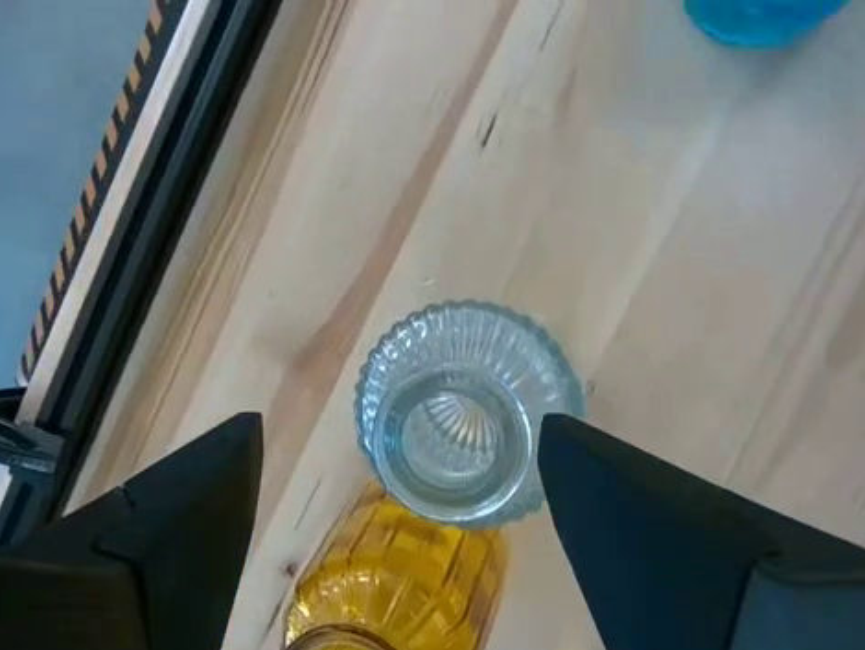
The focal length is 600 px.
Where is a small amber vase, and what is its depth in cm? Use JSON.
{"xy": [398, 588], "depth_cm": 15.3}
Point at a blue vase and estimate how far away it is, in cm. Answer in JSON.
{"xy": [738, 26], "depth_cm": 20.0}
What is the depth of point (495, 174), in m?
0.235
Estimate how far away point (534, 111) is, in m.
0.231
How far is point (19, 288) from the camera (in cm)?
136.1
